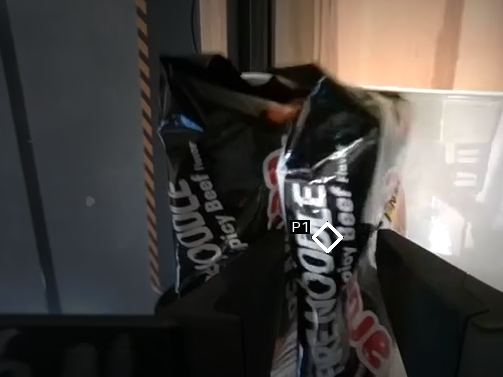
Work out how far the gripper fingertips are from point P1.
1.0 in
